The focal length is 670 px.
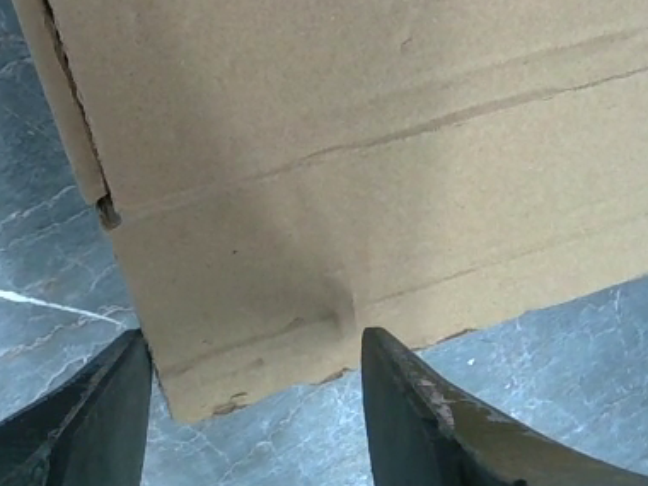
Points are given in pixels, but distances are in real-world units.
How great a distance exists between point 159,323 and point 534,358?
195 millimetres

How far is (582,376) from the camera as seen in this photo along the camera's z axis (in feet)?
0.979

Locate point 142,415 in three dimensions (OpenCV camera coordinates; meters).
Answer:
(-0.037, 0.035, 0.131)

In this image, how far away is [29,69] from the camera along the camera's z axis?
16.3cm

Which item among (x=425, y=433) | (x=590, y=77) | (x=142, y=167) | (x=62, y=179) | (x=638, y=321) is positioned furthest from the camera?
(x=638, y=321)

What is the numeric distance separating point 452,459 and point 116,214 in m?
0.073

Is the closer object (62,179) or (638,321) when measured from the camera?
(62,179)

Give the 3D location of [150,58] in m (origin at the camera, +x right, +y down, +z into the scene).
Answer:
(-0.029, -0.031, 0.110)

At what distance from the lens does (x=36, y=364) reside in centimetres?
19.6

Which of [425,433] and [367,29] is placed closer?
[425,433]

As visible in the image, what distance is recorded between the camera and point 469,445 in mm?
84

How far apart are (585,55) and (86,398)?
117mm

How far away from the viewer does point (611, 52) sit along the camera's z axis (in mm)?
143

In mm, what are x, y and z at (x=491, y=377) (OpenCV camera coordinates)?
(68, 55, 277)

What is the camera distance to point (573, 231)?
0.524 ft

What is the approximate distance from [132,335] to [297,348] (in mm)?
37

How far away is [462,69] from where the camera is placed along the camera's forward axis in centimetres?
13.2

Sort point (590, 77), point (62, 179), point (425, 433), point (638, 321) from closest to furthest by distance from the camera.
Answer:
1. point (425, 433)
2. point (590, 77)
3. point (62, 179)
4. point (638, 321)

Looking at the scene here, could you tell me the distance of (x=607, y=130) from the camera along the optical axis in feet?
0.494

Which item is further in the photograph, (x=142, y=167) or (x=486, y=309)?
(x=486, y=309)

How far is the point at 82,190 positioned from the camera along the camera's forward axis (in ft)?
0.388

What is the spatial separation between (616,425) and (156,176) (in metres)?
0.282

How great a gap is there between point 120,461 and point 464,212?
8.6 cm
